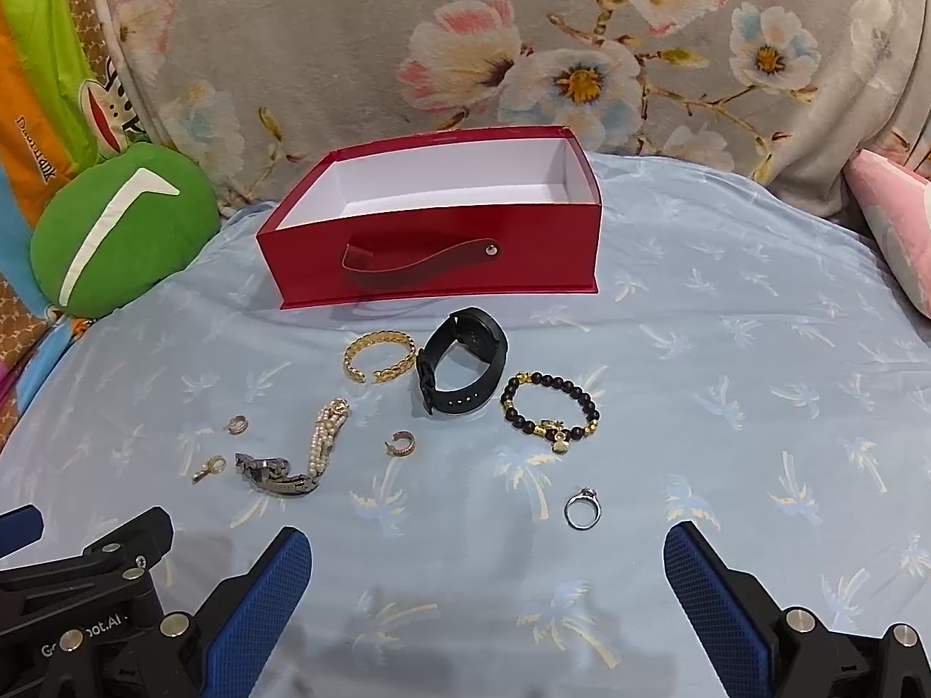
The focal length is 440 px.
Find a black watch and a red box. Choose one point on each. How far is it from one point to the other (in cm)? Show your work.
Black watch: at (470, 326), depth ≈ 31.4 cm
Red box: at (473, 208), depth ≈ 33.4 cm
Gap in the image plane ≈ 10.6 cm
Depth gap = 33.4 - 31.4 = 2.0 cm
Total distance = √(gap in the image plane² + depth gap²) = √(10.6² + 2.0²) = 10.8 cm
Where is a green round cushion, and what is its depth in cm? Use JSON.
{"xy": [149, 237], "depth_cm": 50.0}
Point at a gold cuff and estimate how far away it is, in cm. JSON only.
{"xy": [372, 339], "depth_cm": 35.8}
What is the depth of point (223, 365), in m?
0.358
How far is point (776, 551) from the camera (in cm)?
20.7
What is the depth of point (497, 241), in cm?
35.9
